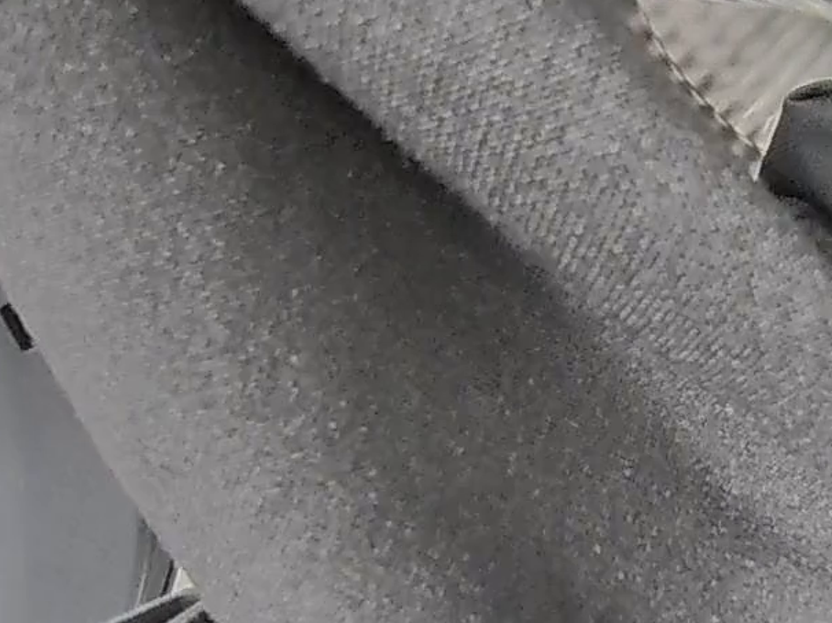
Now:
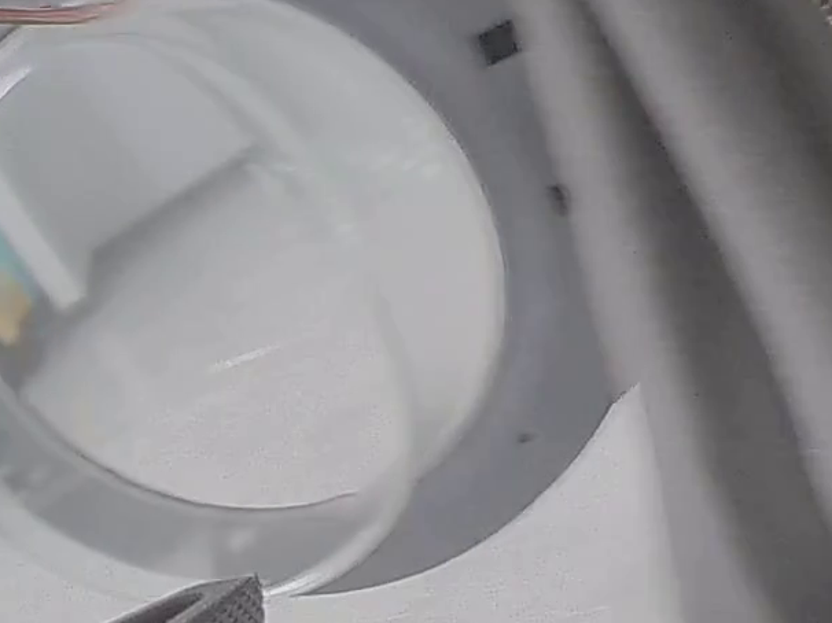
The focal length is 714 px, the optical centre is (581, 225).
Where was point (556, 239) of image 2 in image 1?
[16, 383]
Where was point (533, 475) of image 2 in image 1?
out of view
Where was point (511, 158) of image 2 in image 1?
out of view
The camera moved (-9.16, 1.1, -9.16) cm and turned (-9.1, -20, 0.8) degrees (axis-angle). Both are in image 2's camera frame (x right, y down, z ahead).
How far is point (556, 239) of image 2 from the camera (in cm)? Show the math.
Same point in image 1: (16, 383)
Lens distortion: too large to triangulate
Depth ~ 33.6 cm
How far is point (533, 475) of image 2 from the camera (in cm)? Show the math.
Same point in image 1: out of view, so can't triangulate
Depth ~ 39.4 cm
